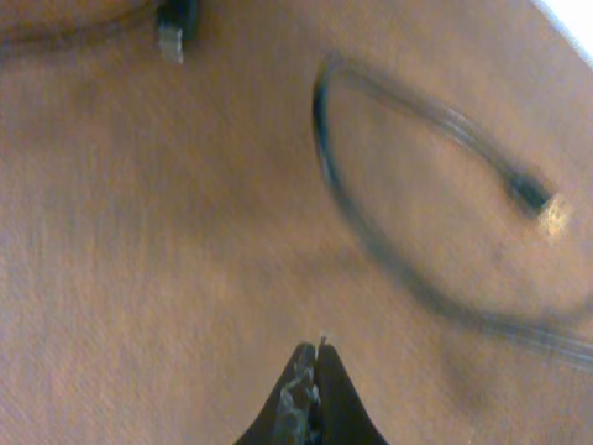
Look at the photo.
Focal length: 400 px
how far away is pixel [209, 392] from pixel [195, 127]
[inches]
4.5
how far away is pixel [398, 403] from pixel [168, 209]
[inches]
5.1
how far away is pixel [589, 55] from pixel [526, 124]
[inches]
3.1
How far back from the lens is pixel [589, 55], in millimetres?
243
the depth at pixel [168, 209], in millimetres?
174
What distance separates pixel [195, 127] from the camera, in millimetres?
185
